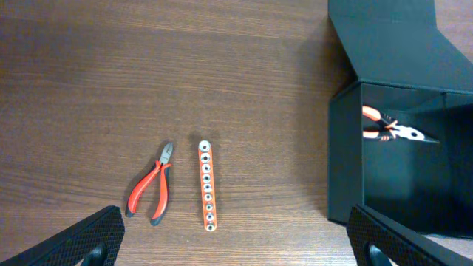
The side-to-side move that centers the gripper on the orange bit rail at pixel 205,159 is 4.3 cm left.
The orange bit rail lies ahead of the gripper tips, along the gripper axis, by 21.2 cm.
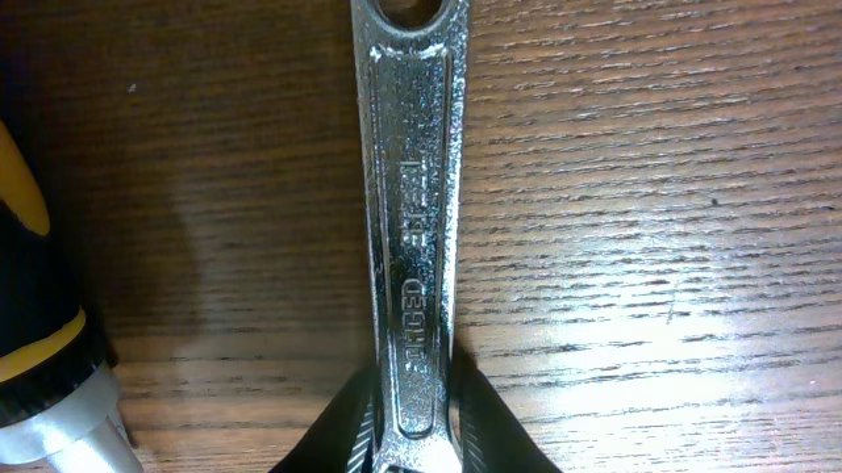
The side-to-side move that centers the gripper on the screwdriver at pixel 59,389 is 6.5 cm left.
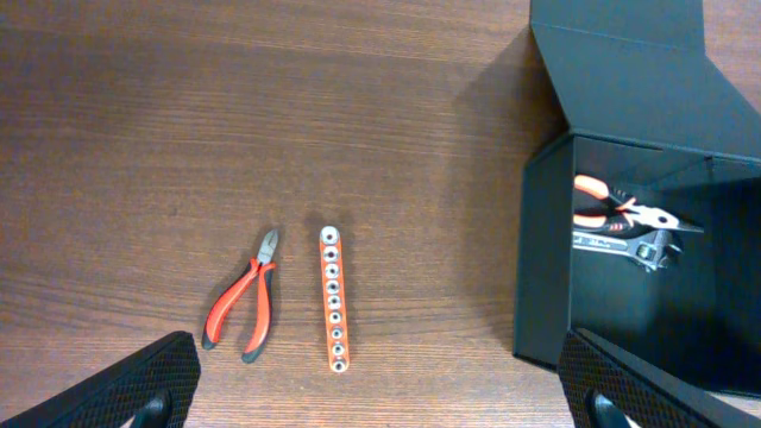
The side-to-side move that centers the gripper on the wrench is 25.5 cm right.
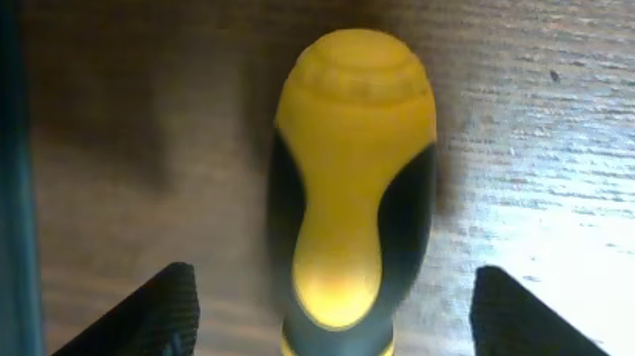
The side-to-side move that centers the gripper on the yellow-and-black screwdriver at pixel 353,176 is 0.3 cm right.
